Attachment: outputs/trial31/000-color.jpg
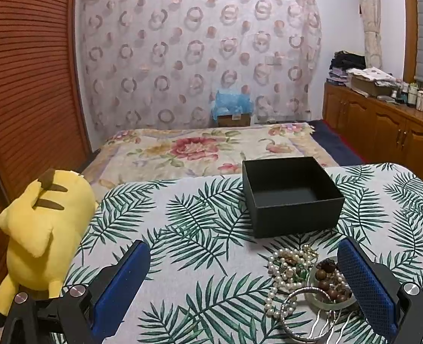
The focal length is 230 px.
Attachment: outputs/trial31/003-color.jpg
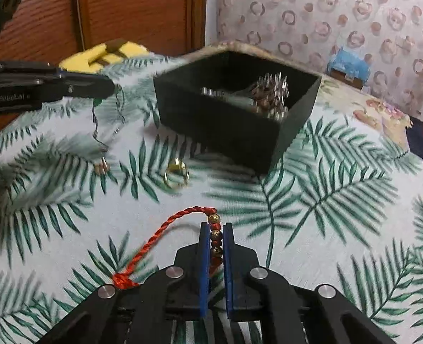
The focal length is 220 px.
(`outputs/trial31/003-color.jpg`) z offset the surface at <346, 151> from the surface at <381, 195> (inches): 1.6
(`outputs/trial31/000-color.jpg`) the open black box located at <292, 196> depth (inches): 15.0
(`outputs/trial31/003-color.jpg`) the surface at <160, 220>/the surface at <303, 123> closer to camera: surface at <160, 220>
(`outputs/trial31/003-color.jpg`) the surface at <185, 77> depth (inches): 8.6
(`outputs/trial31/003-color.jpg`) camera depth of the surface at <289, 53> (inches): 68.6
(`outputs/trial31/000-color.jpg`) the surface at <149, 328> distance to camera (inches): 7.9
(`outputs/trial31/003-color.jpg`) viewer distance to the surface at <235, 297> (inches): 2.7
